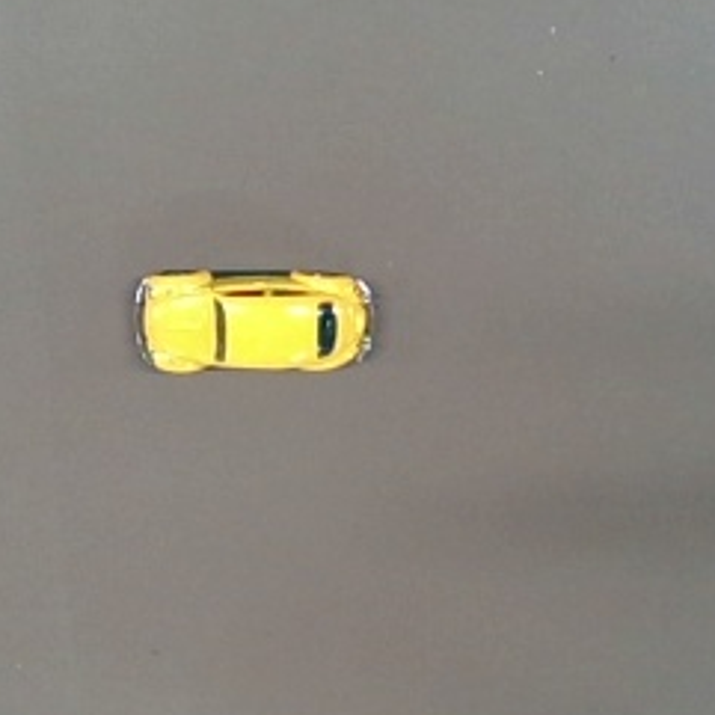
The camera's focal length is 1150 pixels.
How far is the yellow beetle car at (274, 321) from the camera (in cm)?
54.1
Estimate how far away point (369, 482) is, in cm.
59.1
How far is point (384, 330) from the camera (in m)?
0.57
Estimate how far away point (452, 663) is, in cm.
62.1
